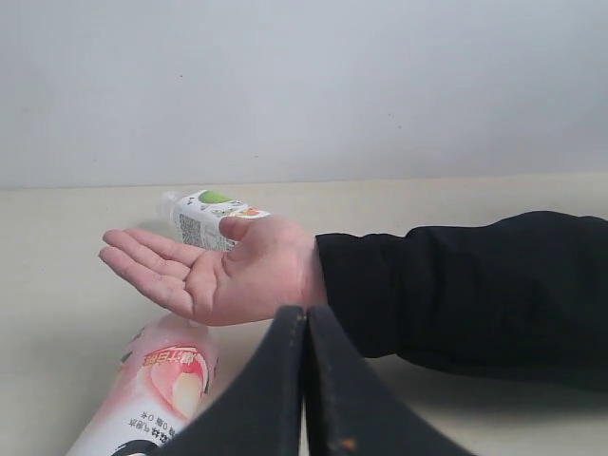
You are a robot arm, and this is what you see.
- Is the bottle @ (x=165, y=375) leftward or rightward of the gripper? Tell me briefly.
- Left for the bottle @ (x=165, y=375).
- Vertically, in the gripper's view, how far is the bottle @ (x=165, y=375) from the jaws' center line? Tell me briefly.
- Target offset 13.6 cm down.
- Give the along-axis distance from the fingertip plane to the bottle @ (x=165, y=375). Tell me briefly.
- 15.0 cm.
